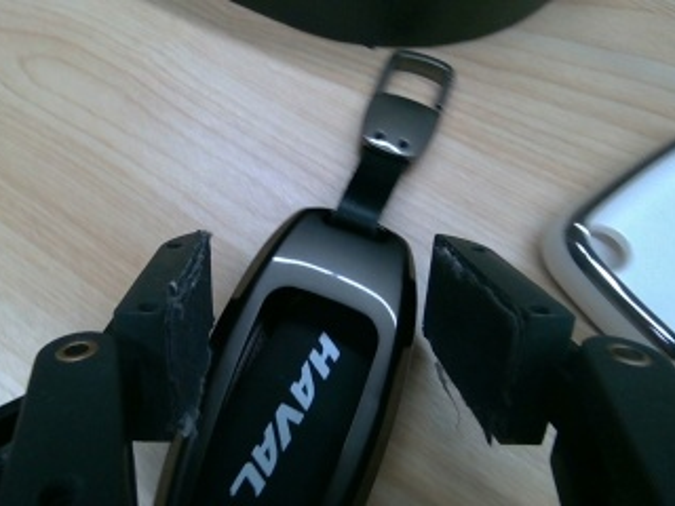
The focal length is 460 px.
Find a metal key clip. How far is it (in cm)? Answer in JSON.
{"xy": [399, 121], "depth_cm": 13.0}
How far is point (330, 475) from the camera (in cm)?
7.8
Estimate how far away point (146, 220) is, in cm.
12.4
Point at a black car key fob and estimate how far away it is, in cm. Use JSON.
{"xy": [311, 336], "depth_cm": 8.4}
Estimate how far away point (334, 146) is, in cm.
13.4
